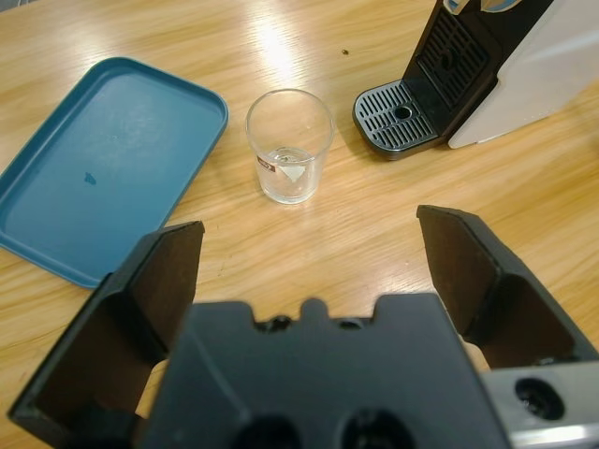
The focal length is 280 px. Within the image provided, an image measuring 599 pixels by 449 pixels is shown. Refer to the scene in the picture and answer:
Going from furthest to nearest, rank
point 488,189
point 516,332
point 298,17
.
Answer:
1. point 298,17
2. point 488,189
3. point 516,332

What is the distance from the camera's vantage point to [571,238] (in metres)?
0.309

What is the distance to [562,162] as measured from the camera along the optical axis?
33.9 cm

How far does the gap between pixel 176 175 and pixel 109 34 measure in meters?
0.224

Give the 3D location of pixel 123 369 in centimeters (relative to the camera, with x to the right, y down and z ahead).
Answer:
(-4.9, 3.4, 7.4)

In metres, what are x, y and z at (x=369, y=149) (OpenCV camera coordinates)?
(0.073, -0.108, 0.321)

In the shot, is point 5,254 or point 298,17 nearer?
point 5,254

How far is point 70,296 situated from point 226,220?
0.155 m

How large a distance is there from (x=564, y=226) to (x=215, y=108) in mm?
421

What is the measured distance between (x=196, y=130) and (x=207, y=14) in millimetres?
182

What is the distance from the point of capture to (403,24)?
0.383 meters

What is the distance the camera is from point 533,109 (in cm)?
30.4

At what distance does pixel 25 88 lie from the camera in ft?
1.010

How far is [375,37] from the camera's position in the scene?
371 millimetres

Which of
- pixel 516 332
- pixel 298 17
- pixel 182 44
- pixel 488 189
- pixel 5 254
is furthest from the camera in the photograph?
pixel 298 17

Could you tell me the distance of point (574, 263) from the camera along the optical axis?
301 millimetres

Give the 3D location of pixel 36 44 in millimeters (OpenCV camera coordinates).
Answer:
(-335, -247, 327)

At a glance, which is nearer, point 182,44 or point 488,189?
point 488,189

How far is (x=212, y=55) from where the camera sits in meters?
0.341

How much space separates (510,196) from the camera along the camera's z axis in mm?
318

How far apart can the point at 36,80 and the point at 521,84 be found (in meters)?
0.514

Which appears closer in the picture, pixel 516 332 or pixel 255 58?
pixel 516 332

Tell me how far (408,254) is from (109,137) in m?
0.342
